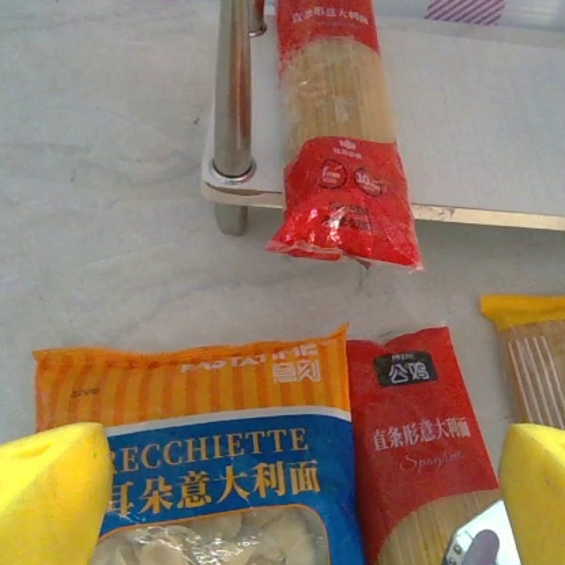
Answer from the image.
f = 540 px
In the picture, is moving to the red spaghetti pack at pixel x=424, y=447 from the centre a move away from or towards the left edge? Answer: away from
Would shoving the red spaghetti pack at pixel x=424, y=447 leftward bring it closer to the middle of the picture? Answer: yes
